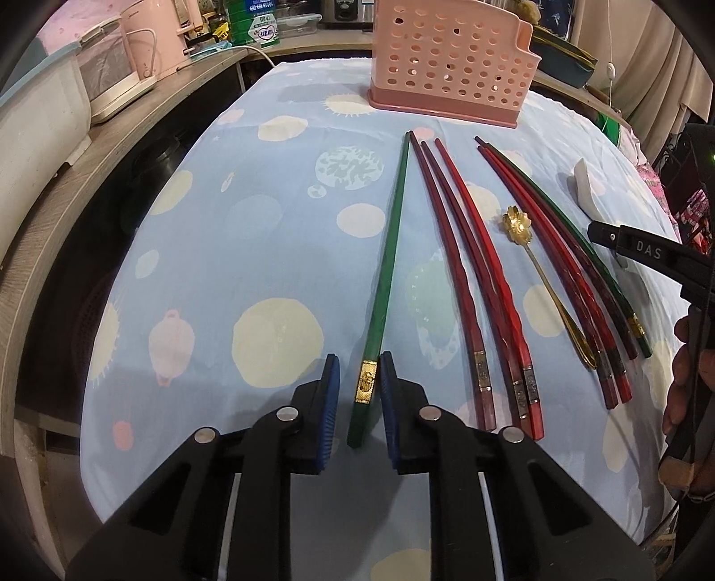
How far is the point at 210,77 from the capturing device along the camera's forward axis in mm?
298

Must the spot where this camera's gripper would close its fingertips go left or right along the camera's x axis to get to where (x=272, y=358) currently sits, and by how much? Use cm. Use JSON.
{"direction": "left", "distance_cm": 4.1}

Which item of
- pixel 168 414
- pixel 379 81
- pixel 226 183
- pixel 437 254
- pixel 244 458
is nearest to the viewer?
pixel 244 458

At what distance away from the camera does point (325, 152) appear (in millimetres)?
200

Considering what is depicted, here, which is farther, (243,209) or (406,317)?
(243,209)

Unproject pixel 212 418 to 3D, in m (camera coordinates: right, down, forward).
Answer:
(-0.070, 0.062, 0.108)

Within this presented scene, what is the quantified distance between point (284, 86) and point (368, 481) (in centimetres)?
41.3

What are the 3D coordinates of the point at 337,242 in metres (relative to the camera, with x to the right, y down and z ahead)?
(-0.012, -0.027, 0.157)

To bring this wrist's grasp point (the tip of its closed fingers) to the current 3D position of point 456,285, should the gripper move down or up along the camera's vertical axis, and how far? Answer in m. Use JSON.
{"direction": "up", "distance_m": 0.037}

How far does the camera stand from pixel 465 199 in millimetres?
176

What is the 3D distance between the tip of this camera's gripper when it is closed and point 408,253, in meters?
0.067

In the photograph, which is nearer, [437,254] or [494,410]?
[494,410]

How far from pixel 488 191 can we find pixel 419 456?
0.191 meters

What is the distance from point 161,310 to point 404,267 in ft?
0.481

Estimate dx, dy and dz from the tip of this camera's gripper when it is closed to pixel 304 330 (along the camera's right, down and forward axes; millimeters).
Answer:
(-26, -15, 1)

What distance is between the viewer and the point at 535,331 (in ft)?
0.434

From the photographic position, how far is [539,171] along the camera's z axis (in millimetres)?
203

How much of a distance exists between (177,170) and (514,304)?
0.298 meters

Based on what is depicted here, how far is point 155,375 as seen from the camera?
116mm

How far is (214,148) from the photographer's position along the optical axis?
21.2cm

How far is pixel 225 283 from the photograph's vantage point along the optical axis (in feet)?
0.472

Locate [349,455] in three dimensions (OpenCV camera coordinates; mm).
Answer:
(-4, 72, 105)

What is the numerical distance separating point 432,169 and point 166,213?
21.4 cm

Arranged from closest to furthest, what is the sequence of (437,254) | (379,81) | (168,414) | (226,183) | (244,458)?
(244,458) → (168,414) → (437,254) → (226,183) → (379,81)

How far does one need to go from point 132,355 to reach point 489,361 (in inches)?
7.93

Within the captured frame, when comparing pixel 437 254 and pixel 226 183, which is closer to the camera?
pixel 437 254

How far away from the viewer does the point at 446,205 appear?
0.175 meters
